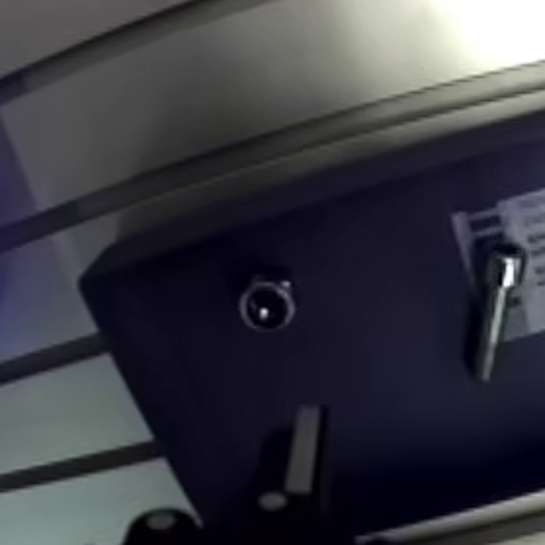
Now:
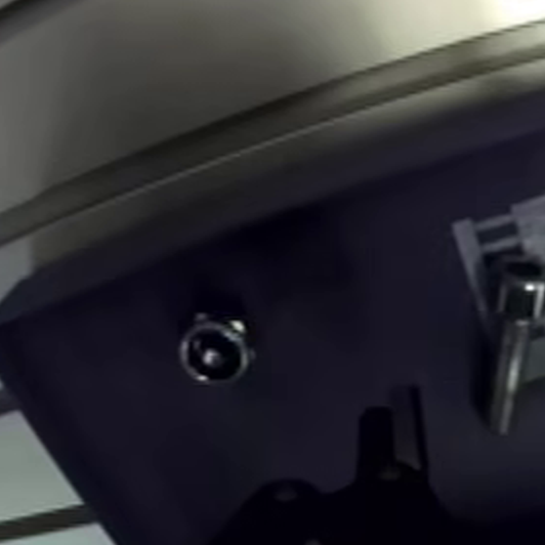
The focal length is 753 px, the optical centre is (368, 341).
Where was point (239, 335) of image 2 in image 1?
[287, 292]
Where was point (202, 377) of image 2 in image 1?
[255, 327]
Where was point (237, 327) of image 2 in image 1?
[286, 286]
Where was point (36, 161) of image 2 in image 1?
[130, 152]
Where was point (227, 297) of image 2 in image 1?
[274, 265]
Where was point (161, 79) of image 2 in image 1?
[236, 95]
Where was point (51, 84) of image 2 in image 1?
[148, 93]
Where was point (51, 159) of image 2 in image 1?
[143, 151]
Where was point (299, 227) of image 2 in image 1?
[336, 213]
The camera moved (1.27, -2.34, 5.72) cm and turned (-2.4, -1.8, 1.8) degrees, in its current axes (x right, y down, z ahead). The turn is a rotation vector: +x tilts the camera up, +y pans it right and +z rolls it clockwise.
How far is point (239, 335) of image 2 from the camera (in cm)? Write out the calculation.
Match in image 1: (287, 292)
Lens distortion: small
With the camera's turn undone = (287, 292) rotated by (2.4, 1.8, -1.8) degrees = (309, 263)
Disparity in y = 263 - 335 = -72 px
Pixels from centre = 263 - 341 = -78 px
Depth = (focal length × move down - pixels from centre × move ahead) / disparity = (753 × (-2.34) - (-78) × 5.72) / (-72) = (-1762.02 - (-446.16)) / (-72) = -1315.86 / (-72) = 18.3 cm
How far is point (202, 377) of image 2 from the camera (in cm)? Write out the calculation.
Match in image 1: (255, 327)
Lens distortion: small
With the camera's turn undone = (255, 327) rotated by (2.4, 1.8, -1.8) degrees = (278, 299)
Disparity in y = 299 - 377 = -78 px
Pixels from centre = 299 - 341 = -42 px
Depth = (focal length × move down - pixels from centre × move ahead) / disparity = (753 × (-2.34) - (-42) × 5.72) / (-78) = (-1762.02 - (-240.24)) / (-78) = -1521.78 / (-78) = 19.5 cm
